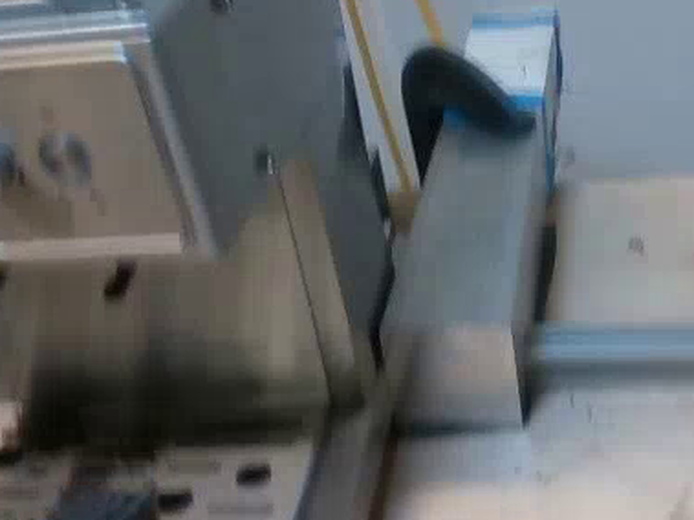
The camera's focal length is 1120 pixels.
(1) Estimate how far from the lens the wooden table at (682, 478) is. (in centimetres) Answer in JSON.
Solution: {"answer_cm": 59.8}
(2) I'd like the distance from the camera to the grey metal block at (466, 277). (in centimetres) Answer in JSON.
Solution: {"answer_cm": 66.3}
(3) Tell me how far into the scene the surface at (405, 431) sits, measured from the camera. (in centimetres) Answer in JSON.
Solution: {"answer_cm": 67.3}
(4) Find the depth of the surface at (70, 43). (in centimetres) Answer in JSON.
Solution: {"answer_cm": 41.2}
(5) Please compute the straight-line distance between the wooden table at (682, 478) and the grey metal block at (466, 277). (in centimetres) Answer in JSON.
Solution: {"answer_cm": 17.0}
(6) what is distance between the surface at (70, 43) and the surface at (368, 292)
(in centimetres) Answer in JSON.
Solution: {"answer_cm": 26.6}
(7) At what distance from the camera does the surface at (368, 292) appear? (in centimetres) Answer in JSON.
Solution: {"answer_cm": 63.5}
